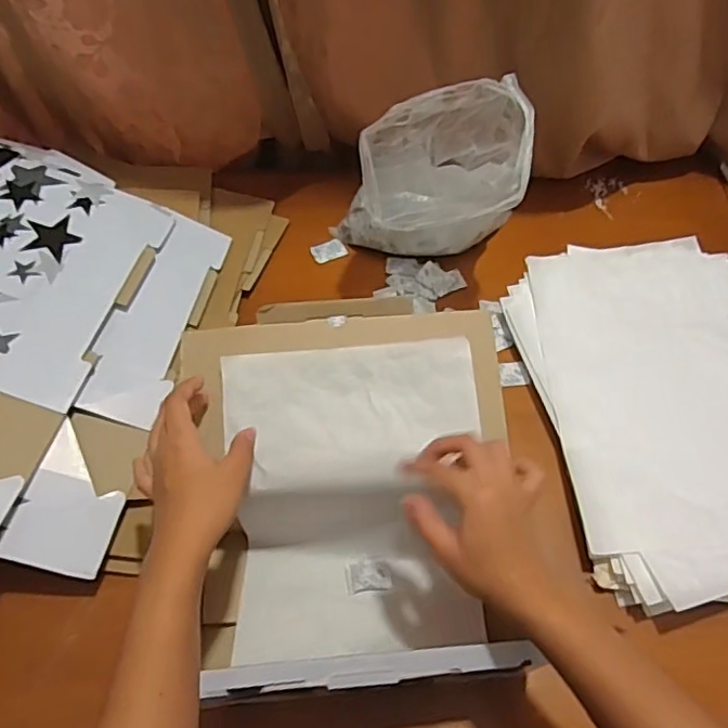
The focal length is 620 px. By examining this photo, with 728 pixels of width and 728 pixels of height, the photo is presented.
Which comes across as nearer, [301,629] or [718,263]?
[301,629]

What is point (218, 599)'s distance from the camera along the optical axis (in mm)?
550

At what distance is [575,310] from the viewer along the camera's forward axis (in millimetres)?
702

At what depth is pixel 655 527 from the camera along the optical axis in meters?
0.57

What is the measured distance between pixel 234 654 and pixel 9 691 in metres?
0.20

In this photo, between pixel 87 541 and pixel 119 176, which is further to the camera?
pixel 119 176

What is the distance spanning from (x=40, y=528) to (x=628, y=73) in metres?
0.76

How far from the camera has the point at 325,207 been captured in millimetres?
832

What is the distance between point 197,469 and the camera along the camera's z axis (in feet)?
1.41

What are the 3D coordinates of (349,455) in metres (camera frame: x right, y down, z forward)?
(-0.012, 0.078, 0.523)

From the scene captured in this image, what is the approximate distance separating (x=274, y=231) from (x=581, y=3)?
1.378ft

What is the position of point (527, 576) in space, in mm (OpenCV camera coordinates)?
(105, 137, 396)

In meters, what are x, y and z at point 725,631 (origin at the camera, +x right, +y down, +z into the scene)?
(0.322, 0.238, 0.548)

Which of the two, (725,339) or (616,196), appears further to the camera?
(616,196)

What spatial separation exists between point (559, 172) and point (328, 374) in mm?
467

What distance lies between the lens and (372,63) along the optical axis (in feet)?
2.35

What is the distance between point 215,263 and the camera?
0.73 m

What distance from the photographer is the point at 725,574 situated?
1.751 ft

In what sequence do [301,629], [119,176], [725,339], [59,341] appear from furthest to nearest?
[119,176] → [725,339] → [59,341] → [301,629]

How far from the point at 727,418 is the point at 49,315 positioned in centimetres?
69.2

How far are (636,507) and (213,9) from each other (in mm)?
660

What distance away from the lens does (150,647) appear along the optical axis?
1.189 feet

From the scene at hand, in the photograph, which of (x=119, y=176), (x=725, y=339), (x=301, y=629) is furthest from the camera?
(x=119, y=176)
